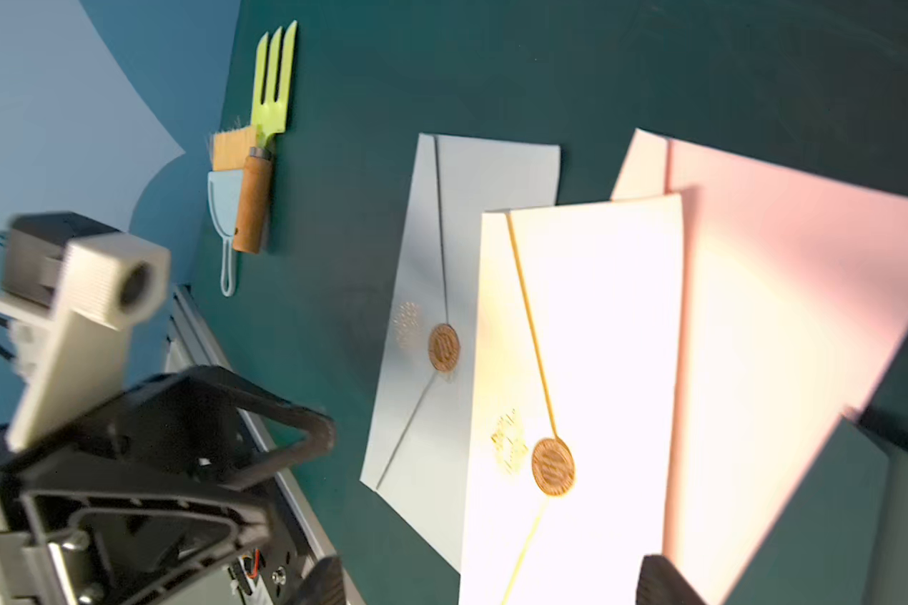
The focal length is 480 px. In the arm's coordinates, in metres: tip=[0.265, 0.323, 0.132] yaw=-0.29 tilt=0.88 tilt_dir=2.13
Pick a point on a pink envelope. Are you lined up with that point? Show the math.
Pink envelope: pixel (816, 261)
Going straight down, the gripper lands at: (696, 476)
Offset right in the image ≈ 0.041 m
Offset up in the image ≈ 0.073 m
Image right, in the arm's axes = (cos(yaw), sin(yaw)) = (cos(-0.29), sin(-0.29)) = (0.958, -0.286)
Image up, in the arm's axes = (-sin(yaw), cos(yaw)) = (0.286, 0.958)
Move = offset right · image right + offset up · image up = 0.041 · (0.958, -0.286) + 0.073 · (0.286, 0.958) = (0.060, 0.058) m
New position = tip + move = (0.265, 0.323) + (0.060, 0.058) = (0.325, 0.381) m
Length of the move = √(0.060² + 0.058²) = 0.083 m
Lined up (within 0.02 m)? 0.083 ≥ 0.02, so no
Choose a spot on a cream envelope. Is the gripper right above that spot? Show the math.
Cream envelope: pixel (578, 317)
Going straight down, the gripper lands at: (696, 476)
Offset right in the image ≈ -0.050 m
Offset up in the image ≈ 0.059 m
Image right, in the arm's axes = (cos(yaw), sin(yaw)) = (cos(-0.29), sin(-0.29)) = (0.958, -0.286)
Image up, in the arm's axes = (-sin(yaw), cos(yaw)) = (0.286, 0.958)
Move = offset right · image right + offset up · image up = -0.050 · (0.958, -0.286) + 0.059 · (0.286, 0.958) = (-0.031, 0.071) m
New position = tip + move = (0.265, 0.323) + (-0.031, 0.071) = (0.234, 0.394) m
Length of the move = √((-0.031)² + 0.071²) = 0.077 m
Lined up (within 0.02 m)? 0.077 ≥ 0.02, so no
